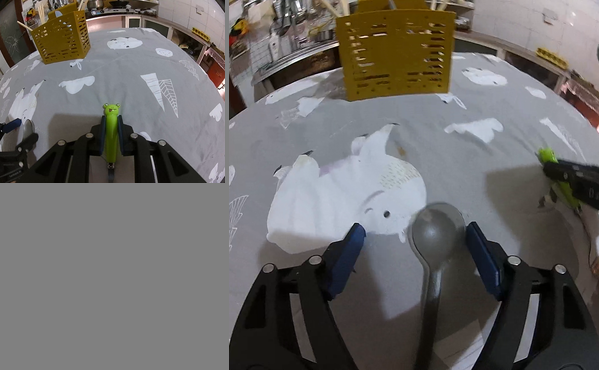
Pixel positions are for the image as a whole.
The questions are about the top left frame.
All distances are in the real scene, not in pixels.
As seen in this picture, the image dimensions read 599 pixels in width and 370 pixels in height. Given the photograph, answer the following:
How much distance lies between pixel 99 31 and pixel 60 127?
15.93 inches

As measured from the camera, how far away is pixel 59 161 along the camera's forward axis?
42mm

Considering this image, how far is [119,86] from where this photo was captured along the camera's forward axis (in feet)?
0.522

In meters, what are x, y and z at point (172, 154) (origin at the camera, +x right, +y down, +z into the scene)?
(0.047, 0.048, 0.048)

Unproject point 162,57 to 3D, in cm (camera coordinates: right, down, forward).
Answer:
(13.2, -9.1, 21.0)

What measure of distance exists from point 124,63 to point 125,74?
35 millimetres

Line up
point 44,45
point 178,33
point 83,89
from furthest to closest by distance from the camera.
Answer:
point 178,33 > point 44,45 > point 83,89

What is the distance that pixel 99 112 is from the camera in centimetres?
13.2

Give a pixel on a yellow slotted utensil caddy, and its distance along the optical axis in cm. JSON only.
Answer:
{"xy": [61, 41], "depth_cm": 18.5}

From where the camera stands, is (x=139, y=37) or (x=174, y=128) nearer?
(x=174, y=128)

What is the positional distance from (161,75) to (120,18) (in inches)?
52.01

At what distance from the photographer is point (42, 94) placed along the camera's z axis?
0.520 feet

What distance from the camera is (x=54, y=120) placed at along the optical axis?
0.409 ft

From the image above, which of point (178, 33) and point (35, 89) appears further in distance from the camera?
point (178, 33)

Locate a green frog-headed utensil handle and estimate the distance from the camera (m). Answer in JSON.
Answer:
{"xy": [111, 127], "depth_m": 0.105}

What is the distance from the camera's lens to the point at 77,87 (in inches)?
6.47

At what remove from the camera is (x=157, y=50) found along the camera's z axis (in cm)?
23.7

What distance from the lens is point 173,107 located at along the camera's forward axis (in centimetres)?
12.5

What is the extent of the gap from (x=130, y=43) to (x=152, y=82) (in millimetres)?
166
